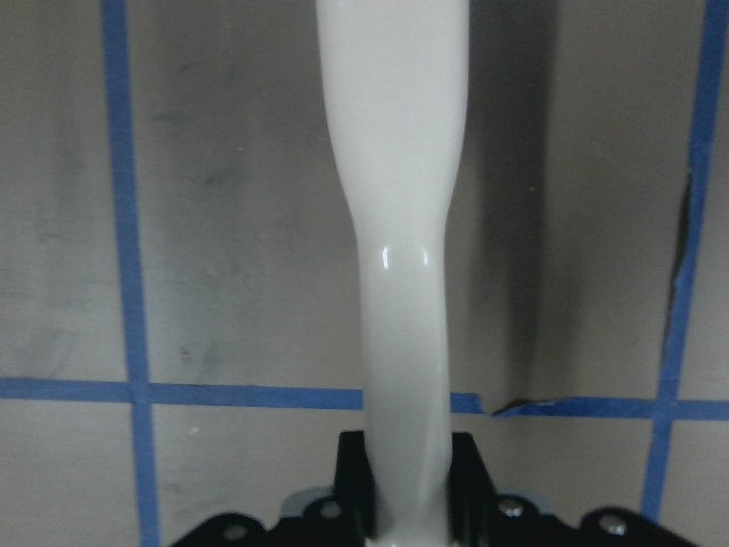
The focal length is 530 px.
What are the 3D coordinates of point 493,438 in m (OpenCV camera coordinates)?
(0.056, 0.077, 0.242)

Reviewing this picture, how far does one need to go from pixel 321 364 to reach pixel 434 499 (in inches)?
4.19

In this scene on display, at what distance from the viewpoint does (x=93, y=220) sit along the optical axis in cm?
22.1

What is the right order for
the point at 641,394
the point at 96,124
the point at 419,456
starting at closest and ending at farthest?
the point at 419,456
the point at 96,124
the point at 641,394

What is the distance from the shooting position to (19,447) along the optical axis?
242 mm

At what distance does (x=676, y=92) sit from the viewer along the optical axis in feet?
0.693

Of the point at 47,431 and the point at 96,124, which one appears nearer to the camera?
the point at 96,124

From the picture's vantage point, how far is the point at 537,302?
229 mm

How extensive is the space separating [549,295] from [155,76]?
0.612ft

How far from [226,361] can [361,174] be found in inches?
5.12

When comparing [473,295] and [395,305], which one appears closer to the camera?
[395,305]

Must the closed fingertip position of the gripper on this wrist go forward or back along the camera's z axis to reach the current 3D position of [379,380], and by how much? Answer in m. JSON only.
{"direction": "back", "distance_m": 0.022}

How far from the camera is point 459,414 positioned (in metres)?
0.239

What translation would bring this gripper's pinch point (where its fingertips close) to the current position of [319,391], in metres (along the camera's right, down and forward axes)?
(-0.034, -0.005, 0.077)

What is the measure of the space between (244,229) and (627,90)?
16.6 cm

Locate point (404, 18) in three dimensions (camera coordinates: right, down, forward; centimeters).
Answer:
(0.9, -6.4, 13.5)

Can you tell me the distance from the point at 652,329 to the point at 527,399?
0.204 ft

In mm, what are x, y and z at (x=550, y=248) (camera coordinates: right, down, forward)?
(76, -9, 224)

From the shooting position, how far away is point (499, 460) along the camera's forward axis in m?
0.244

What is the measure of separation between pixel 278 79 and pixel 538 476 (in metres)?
0.211

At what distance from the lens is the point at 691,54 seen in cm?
20.8

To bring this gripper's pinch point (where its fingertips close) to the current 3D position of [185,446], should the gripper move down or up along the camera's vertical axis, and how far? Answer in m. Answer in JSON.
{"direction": "down", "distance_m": 0.021}

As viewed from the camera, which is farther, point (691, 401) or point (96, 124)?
point (691, 401)

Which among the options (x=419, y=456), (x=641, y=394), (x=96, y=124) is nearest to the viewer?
(x=419, y=456)

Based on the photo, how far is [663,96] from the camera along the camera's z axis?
0.694 ft

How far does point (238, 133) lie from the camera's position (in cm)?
21.4

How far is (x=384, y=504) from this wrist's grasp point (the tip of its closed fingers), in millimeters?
23
